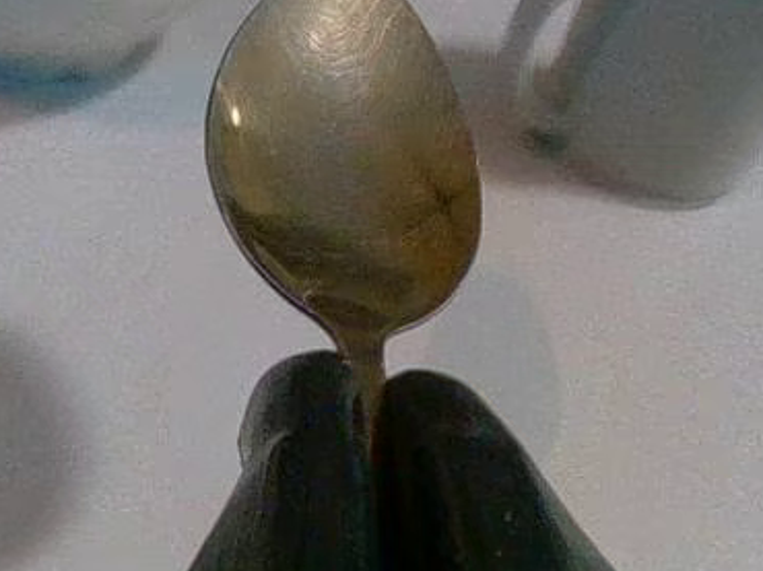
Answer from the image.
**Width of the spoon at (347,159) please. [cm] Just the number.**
4.9

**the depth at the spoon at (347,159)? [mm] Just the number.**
118

